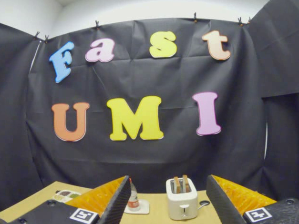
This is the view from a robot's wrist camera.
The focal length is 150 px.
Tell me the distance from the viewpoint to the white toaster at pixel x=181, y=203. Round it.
47 centimeters
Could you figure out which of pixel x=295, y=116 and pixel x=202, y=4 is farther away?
pixel x=202, y=4
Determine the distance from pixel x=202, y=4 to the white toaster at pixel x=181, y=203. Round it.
173 centimeters
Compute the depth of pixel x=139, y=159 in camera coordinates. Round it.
91 centimeters
